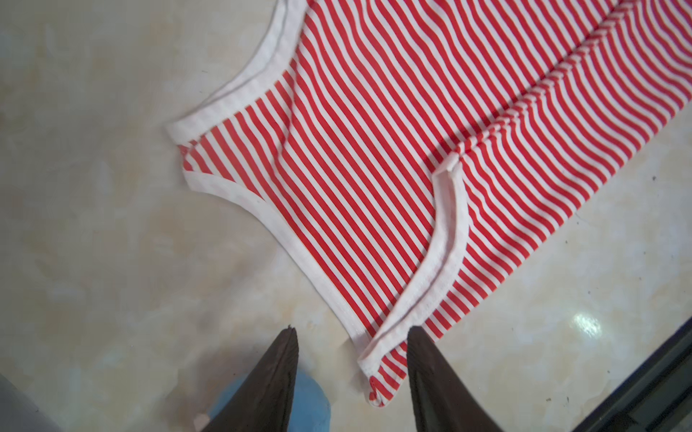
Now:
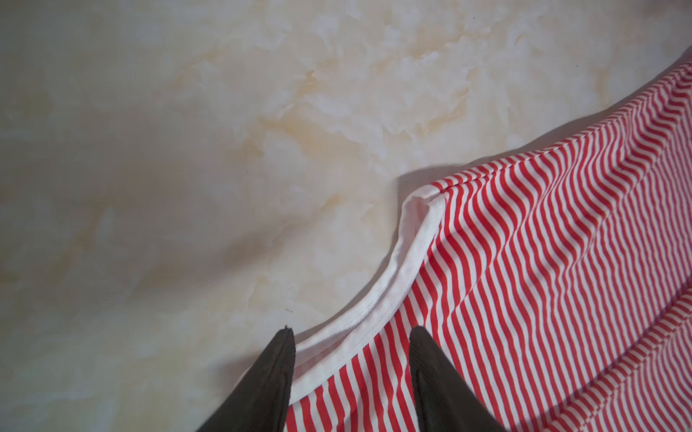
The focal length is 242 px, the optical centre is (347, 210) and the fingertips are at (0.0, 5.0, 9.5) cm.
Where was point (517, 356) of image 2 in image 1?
[439, 64]
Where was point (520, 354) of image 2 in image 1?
[442, 62]
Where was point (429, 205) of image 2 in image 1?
out of view
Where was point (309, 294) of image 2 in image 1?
[217, 55]
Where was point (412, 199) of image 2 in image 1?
out of view
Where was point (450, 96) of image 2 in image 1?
out of view
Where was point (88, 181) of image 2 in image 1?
out of view
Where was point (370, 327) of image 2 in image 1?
[275, 67]
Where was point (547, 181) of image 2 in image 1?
out of view
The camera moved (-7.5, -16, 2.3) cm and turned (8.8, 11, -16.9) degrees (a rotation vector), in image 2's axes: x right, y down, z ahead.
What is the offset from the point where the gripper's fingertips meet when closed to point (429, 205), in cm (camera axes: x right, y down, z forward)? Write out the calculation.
Same point in image 1: out of view, so can't triangulate
Depth ≈ 15.5 cm
Right of the camera = (x − centre x) × depth ÷ focal length = (429 − 347) × 15.5 ÷ 242 = 5.3 cm
Down from the camera = (y − centre y) × depth ÷ focal length = (205 − 210) × 15.5 ÷ 242 = -0.3 cm
From the fingertips = (right, down, depth) − fingertips = (5.3, -0.3, 15.5) − (0.0, 5.0, 9.5) = (5.3, -5.3, 6.0) cm
Would closing now pinch that exact spot? no
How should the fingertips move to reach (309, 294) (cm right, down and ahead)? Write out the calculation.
Same point in image 1: (217, 55)
Lens distortion: small
Without the rotation = (217, 55) rotated by (-8.8, -11, 16.9) degrees = (216, 53)
Parallax in y = 53 − 294 = -241 px
Pixels from centre = 53 − 210 = -157 px
Depth = (focal length × move down − pixels from centre × move ahead) ÷ parallax = (242 × (-16) − (-157) × 2.3) ÷ (-241) = (-3872 − (-361.1)) ÷ (-241) = -3510.9 ÷ (-241) = 14.6 cm
Right of the camera ≈ -2.3 cm
Down from the camera ≈ 4.8 cm
From the fingertips = (right, down, depth) − fingertips = (-2.3, 4.8, 14.6) − (0.0, 5.0, 9.5) = (-2.3, -0.2, 5.1) cm
Would closing now pinch that exact spot? no
